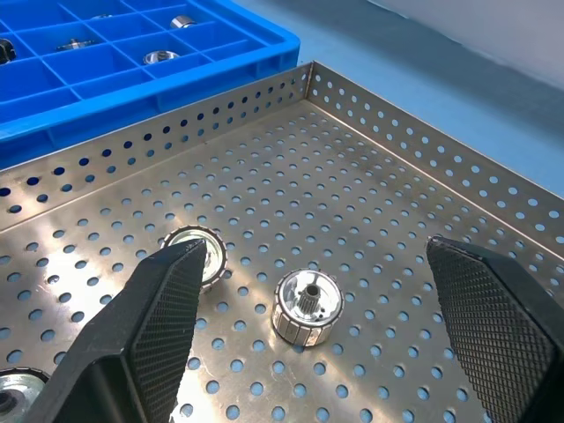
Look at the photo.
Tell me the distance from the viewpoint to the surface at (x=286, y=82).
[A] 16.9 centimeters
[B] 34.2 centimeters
[B]
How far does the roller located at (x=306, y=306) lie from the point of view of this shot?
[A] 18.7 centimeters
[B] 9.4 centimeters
[A]
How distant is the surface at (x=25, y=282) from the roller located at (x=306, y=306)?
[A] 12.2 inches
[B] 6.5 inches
[B]
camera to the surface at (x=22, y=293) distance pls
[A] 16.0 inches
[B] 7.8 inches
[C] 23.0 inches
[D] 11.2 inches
[B]
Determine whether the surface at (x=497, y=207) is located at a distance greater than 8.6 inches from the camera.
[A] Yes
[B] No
[A]
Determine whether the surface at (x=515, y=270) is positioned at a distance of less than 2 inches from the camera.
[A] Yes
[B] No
[B]
